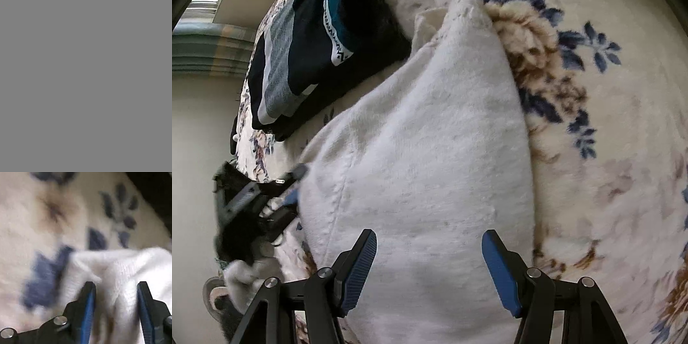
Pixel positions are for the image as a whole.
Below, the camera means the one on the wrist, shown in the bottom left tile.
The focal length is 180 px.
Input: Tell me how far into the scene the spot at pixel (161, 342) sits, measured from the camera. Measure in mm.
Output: Approximately 67 mm.
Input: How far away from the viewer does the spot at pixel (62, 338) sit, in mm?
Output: Approximately 74 mm.
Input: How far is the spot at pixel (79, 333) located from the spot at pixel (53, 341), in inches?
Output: Approximately 0.5 in.
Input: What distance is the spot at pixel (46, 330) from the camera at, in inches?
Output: Approximately 2.9 in.
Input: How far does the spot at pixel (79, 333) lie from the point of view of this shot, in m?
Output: Approximately 0.076 m.
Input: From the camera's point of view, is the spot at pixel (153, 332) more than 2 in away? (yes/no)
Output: Yes.
